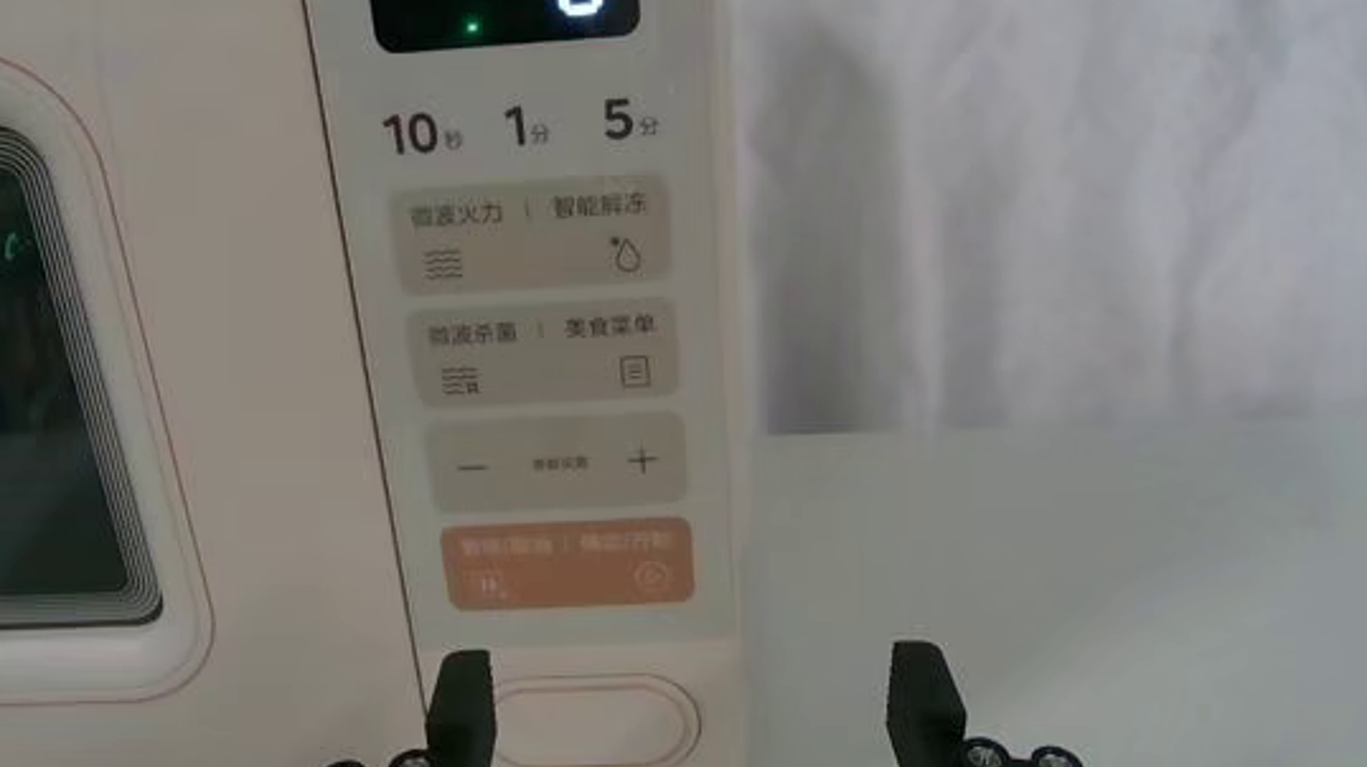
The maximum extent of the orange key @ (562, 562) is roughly 2.3 inches.
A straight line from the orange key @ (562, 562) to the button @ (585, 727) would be 1.9 inches long.
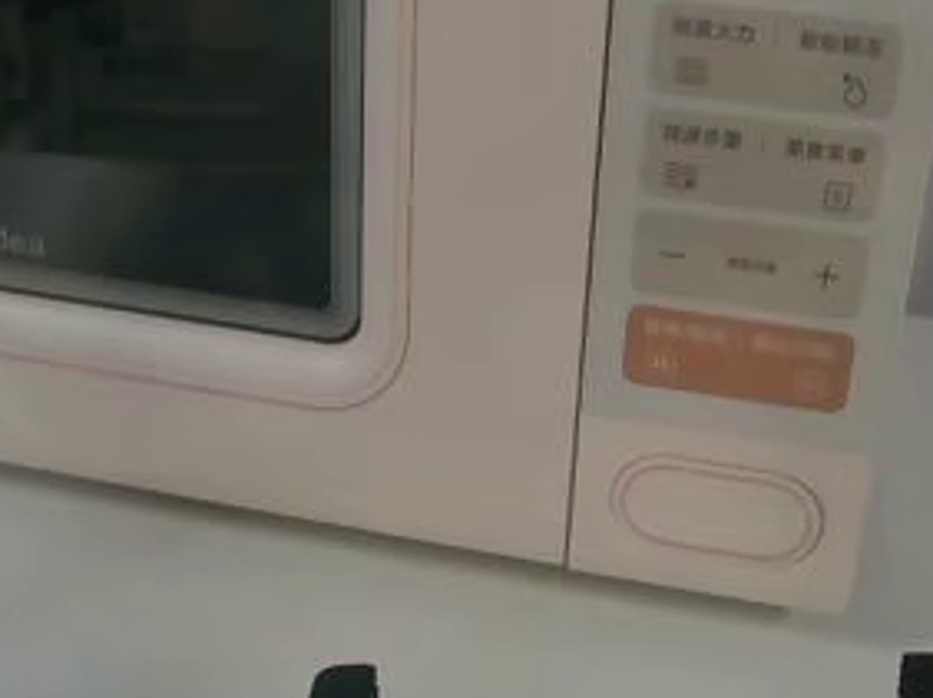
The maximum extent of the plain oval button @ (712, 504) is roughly 2.3 inches.
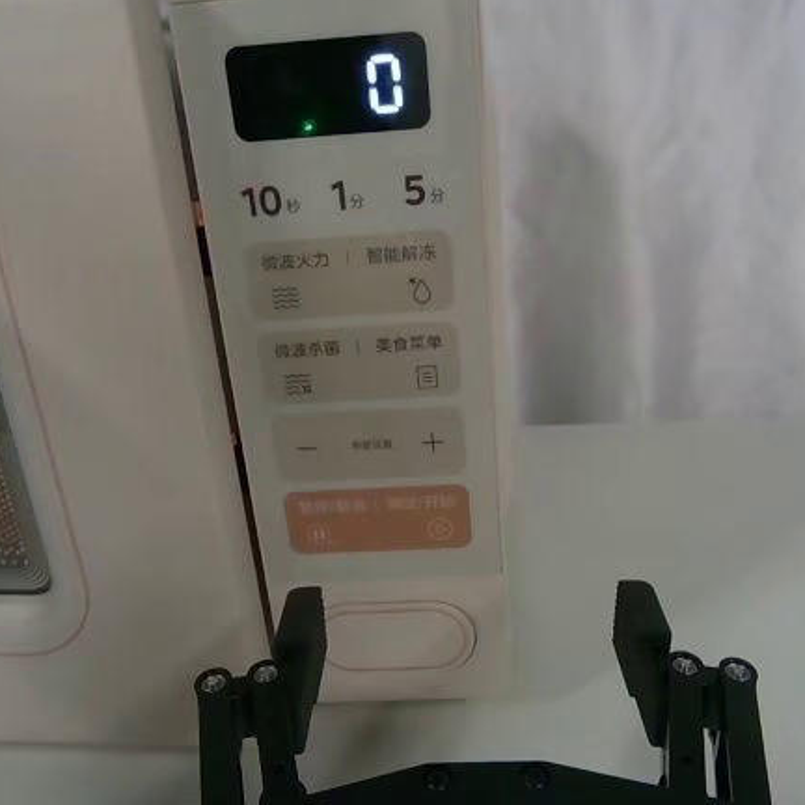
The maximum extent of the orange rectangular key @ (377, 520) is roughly 2.3 inches.
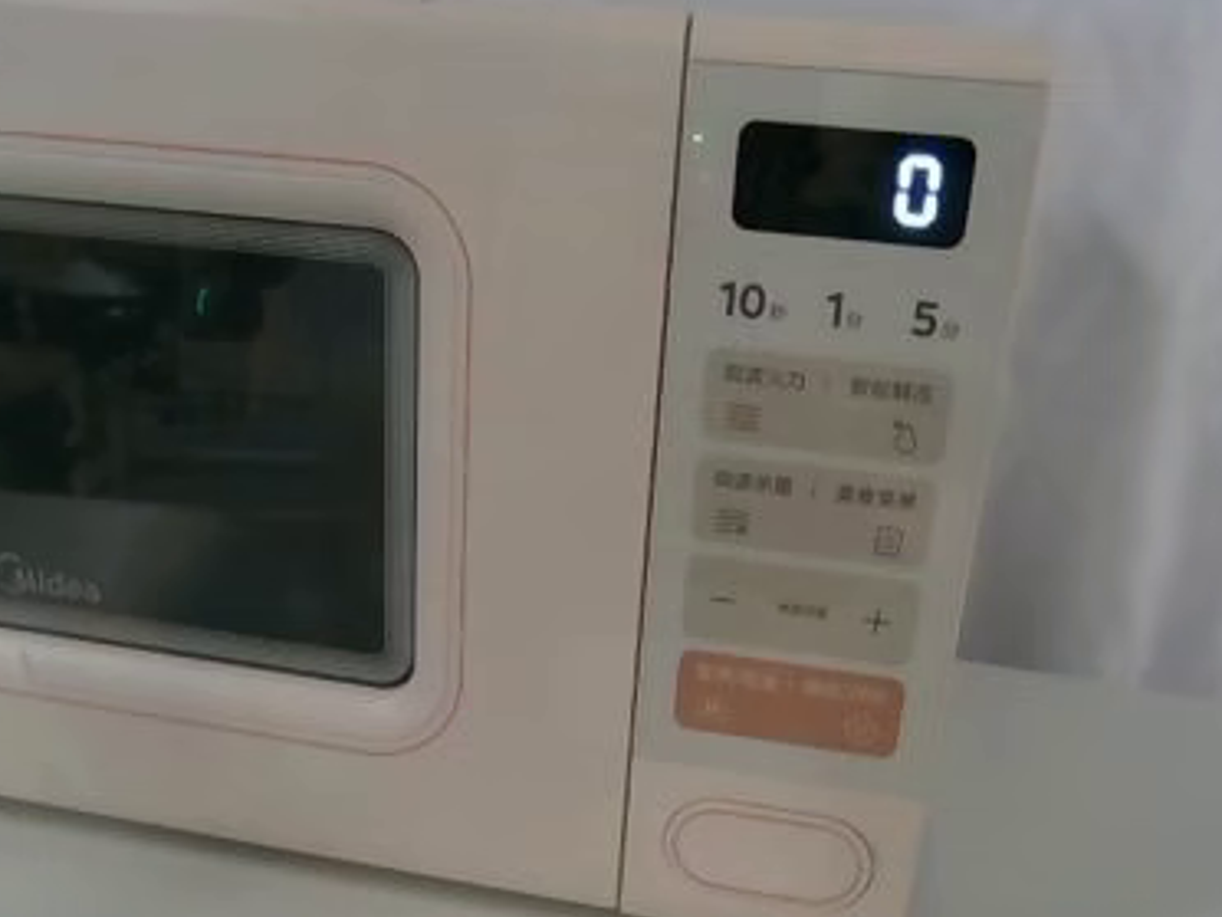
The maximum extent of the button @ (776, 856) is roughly 2.3 inches.
